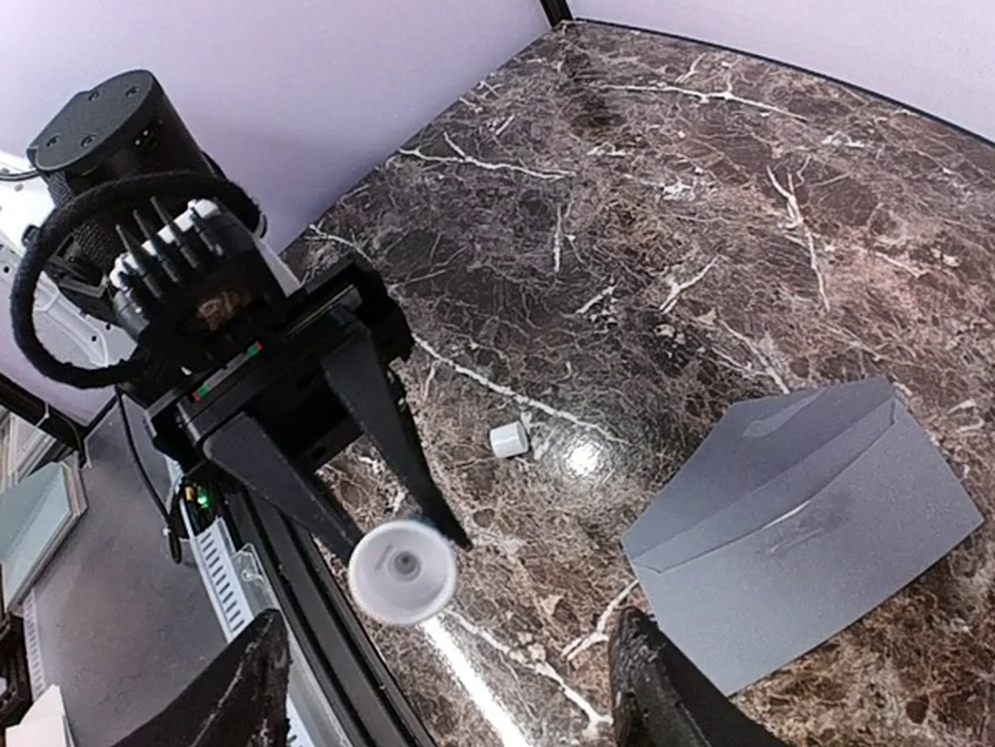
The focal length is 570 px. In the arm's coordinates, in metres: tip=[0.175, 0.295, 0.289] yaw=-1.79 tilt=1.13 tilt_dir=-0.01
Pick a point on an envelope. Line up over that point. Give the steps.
Envelope: pixel (807, 546)
Going straight down, the gripper lands at: (638, 681)
Gap right in the picture ≈ 0.119 m
Gap up in the picture ≈ 0.061 m
Picture right, in the arm's axes = (cos(yaw), sin(yaw)) = (cos(-1.79), sin(-1.79)) = (-0.217, -0.976)
Picture up, in the arm's axes = (-sin(yaw), cos(yaw)) = (0.976, -0.217)
Move = gap right × picture right + gap up × picture up = 0.119 × (-0.217, -0.976) + 0.061 × (0.976, -0.217) = (0.034, -0.129) m
Goal = tip + move = (0.175, 0.295) + (0.034, -0.129) = (0.209, 0.166) m
Length of the move = √(0.034² + (-0.129)²) = 0.133 m
Lined up already (within 0.02 m)? 0.133 ≥ 0.02, so no
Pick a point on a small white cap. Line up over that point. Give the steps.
Small white cap: pixel (508, 440)
Going straight down, the gripper lands at: (638, 681)
Gap right in the picture ≈ -0.069 m
Gap up in the picture ≈ 0.180 m
Picture right, in the arm's axes = (cos(yaw), sin(yaw)) = (cos(-1.79), sin(-1.79)) = (-0.217, -0.976)
Picture up, in the arm's axes = (-sin(yaw), cos(yaw)) = (0.976, -0.217)
Move = gap right × picture right + gap up × picture up = -0.069 × (-0.217, -0.976) + 0.180 × (0.976, -0.217) = (0.191, 0.028) m
Goal = tip + move = (0.175, 0.295) + (0.191, 0.028) = (0.366, 0.323) m
Length of the move = √(0.191² + 0.028²) = 0.193 m
Lined up already (within 0.02 m)? 0.193 ≥ 0.02, so no
